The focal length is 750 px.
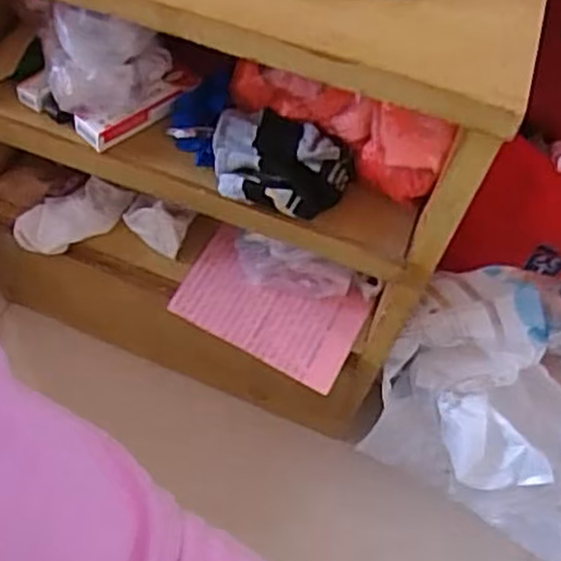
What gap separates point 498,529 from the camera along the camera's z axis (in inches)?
37.43

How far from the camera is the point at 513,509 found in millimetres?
924

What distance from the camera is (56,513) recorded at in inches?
10.88

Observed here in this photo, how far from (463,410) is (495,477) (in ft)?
0.248

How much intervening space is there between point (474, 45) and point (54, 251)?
561 mm

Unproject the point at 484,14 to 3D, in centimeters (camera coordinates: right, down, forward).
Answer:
(15.4, -20.3, 57.0)

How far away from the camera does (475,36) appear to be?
55.7 cm

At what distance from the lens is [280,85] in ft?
2.321

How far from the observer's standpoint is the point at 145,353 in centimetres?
106.4

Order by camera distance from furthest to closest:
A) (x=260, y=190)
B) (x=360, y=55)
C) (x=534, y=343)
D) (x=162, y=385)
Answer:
(x=162, y=385) > (x=534, y=343) > (x=260, y=190) > (x=360, y=55)

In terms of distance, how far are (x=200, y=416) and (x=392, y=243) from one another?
500 mm

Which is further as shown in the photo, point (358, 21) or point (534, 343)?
point (534, 343)

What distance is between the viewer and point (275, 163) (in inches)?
27.86

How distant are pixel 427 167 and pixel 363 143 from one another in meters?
0.067

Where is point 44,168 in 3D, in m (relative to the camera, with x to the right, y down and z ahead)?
(-0.292, -0.138, 0.893)

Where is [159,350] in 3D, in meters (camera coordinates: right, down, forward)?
(-0.168, 0.095, 1.030)

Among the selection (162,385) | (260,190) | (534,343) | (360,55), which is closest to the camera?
(360,55)

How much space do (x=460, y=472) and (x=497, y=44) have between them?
50.9 centimetres

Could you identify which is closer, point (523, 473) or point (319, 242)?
point (319, 242)

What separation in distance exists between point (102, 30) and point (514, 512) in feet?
2.327

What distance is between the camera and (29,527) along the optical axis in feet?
0.864

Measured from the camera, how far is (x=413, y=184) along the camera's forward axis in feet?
2.258

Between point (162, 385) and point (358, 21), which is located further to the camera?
point (162, 385)
